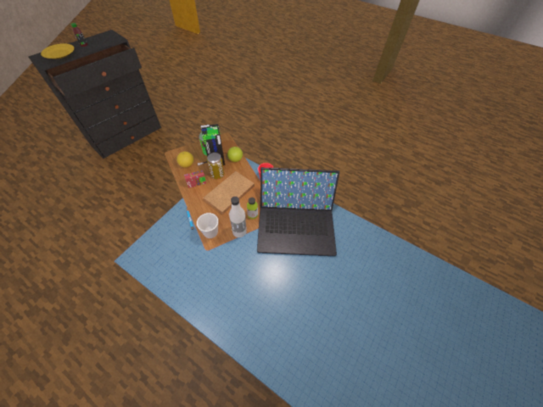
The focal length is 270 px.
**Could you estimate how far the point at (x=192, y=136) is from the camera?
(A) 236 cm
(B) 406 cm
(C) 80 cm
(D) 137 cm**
(A) 236 cm

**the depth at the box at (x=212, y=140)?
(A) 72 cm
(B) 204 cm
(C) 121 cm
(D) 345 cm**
(C) 121 cm

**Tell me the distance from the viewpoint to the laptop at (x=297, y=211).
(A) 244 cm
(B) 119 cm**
(B) 119 cm

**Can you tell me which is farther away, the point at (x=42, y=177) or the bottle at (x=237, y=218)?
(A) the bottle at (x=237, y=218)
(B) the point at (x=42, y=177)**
(B) the point at (x=42, y=177)

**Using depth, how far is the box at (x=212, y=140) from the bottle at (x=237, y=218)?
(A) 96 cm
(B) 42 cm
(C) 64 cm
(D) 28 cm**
(B) 42 cm

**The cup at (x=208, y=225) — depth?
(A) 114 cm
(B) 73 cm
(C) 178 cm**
(A) 114 cm

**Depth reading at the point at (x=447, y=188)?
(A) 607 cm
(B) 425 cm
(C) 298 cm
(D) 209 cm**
(D) 209 cm

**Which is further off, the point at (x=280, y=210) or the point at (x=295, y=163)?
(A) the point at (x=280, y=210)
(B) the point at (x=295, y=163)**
(B) the point at (x=295, y=163)

